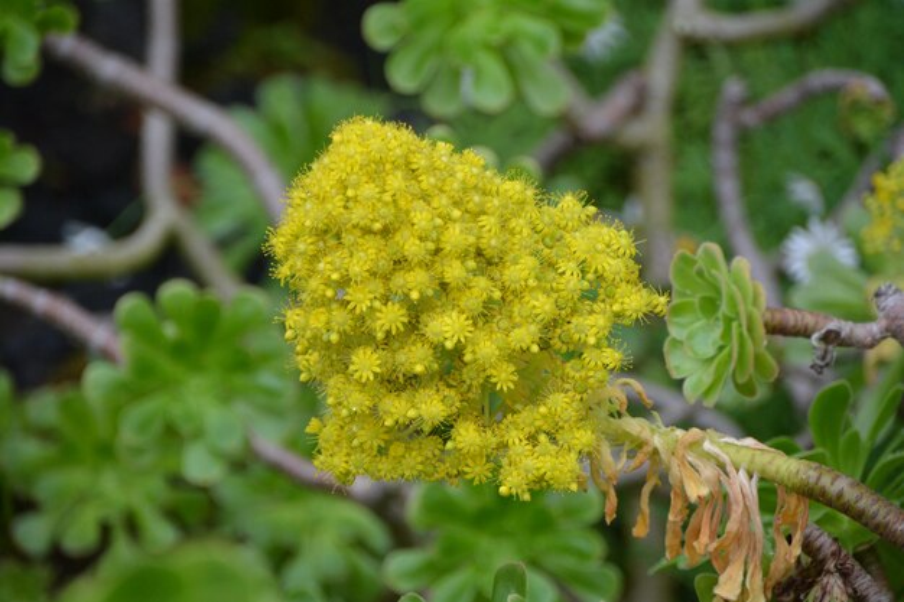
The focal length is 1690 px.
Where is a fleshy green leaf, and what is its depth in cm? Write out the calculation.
Position in the image: (539, 81)
Edges: (513, 45), (561, 111)
Apparent size = √((561 − 513)² + (111 − 45)²) = 82 px
True size ≈ 4.1 cm
Distance = focal length × true size ÷ apparent size = 1690 × 4.1 ÷ 82 = 84.5 cm
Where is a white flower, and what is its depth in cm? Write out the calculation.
Position in the image: (813, 247)
Edges: (781, 257), (849, 238)
Apparent size = √((849 − 781)² + (257 − 238)²) = 71 px
True size ≈ 3.9 cm
Distance = focal length × true size ÷ apparent size = 1690 × 3.9 ÷ 71 = 92.8 cm
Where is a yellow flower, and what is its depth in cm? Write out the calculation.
Position in the image: (451, 312)
Edges: (306, 171), (592, 454)
Apparent size = √((592 − 306)² + (454 − 171)²) = 402 px
True size ≈ 13.7 cm
Distance = focal length × true size ÷ apparent size = 1690 × 13.7 ÷ 402 = 57.6 cm
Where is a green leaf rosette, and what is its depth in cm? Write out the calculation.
Position in the image: (716, 326)
Edges: (703, 244), (715, 402)
Apparent size = √((715 − 703)² + (402 − 244)²) = 158 px
True size ≈ 5.8 cm
Distance = focal length × true size ÷ apparent size = 1690 × 5.8 ÷ 158 = 62.0 cm
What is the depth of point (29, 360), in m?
1.145
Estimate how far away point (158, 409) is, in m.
0.810
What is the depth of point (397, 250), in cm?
56.9
